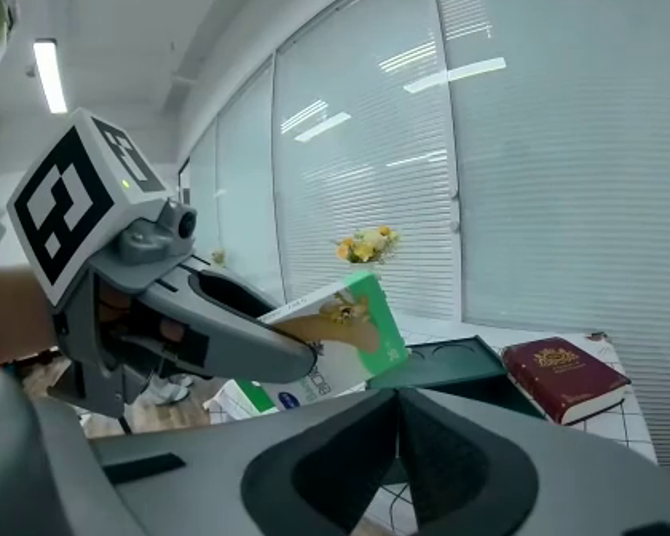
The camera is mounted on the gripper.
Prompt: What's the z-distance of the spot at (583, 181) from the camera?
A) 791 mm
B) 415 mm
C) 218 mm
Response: B) 415 mm

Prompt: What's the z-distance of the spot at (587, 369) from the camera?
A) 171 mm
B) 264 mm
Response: B) 264 mm

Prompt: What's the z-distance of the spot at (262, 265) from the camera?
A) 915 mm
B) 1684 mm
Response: B) 1684 mm

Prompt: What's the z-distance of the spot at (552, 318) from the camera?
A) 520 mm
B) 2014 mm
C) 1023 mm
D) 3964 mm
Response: A) 520 mm

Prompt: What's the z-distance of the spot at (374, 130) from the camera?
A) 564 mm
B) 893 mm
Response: B) 893 mm

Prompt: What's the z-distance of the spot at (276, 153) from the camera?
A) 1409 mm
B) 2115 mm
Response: A) 1409 mm

